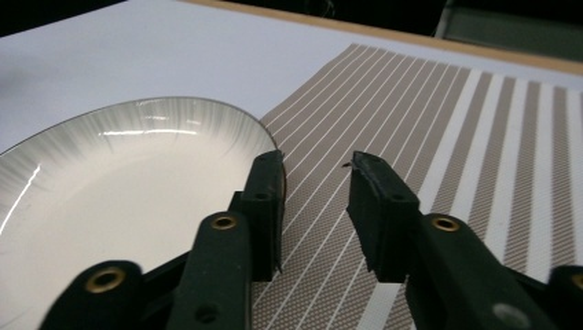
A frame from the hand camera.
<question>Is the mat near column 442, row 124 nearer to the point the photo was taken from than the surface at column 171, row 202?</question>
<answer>no</answer>
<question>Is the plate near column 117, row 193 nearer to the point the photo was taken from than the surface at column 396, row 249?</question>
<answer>no</answer>
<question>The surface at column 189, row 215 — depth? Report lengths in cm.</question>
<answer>around 19.1cm</answer>
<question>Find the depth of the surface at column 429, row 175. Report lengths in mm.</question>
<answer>around 222mm</answer>
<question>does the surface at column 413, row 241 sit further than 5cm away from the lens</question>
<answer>yes</answer>
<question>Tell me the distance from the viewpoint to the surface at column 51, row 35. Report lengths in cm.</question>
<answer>around 45.3cm</answer>
